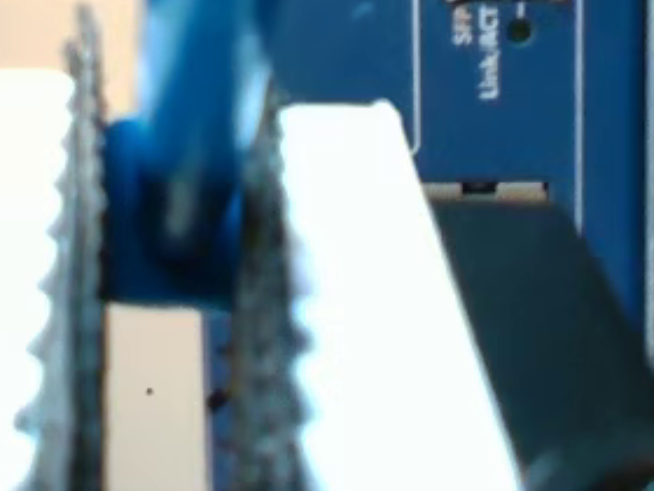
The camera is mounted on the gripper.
The distance from the camera to the surface at column 508, row 188 comes out to 15.1 cm.
The distance from the camera to the blue switch panel @ column 603, row 52 comes out to 14.6 cm.
From where the picture was taken, the surface at column 538, row 377 is about 7.9 cm away.
Depth comparison of the surface at column 437, row 239 and the surface at column 486, row 171: the farther is the surface at column 486, row 171.
